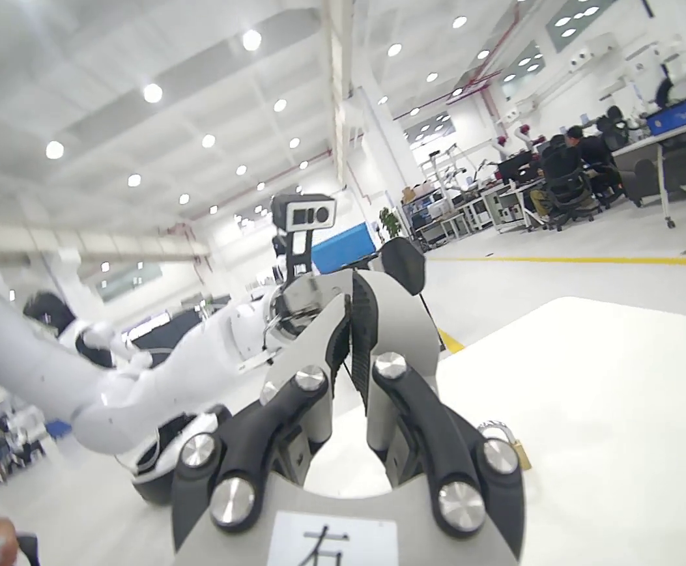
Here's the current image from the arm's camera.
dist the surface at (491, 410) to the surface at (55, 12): 383.5 cm
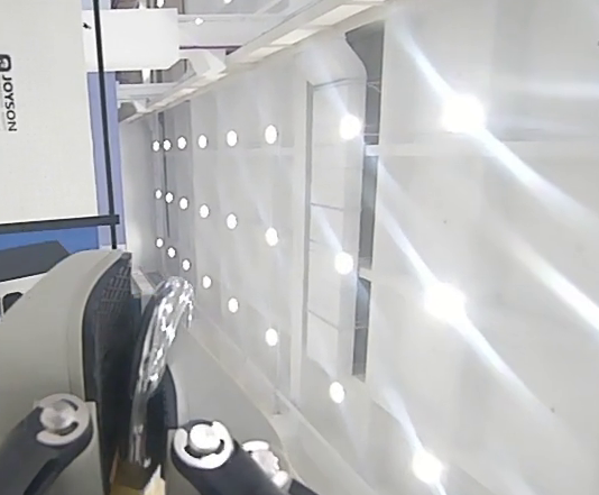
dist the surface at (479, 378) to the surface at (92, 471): 449.2 cm
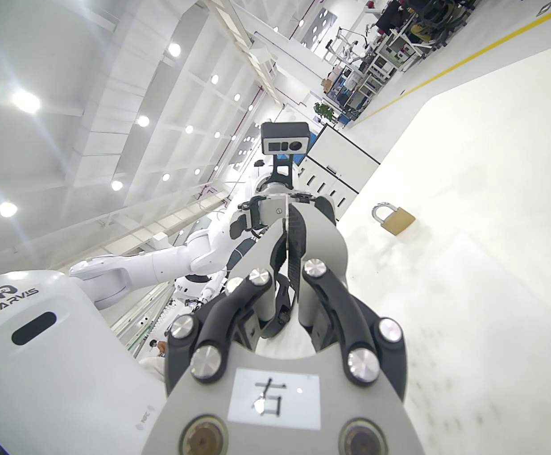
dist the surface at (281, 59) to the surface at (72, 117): 432.7 cm
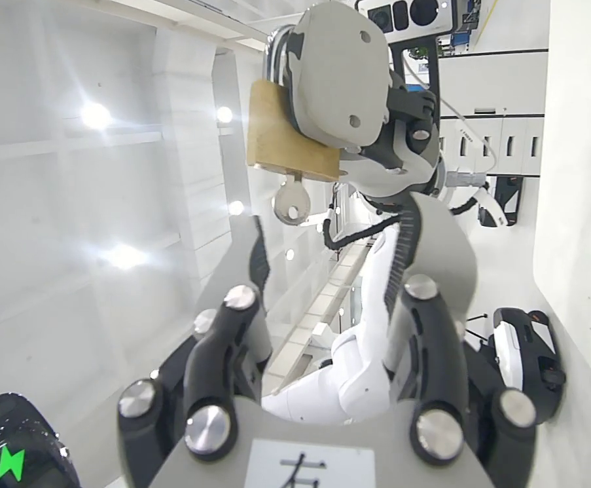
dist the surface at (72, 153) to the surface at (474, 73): 330.3 cm
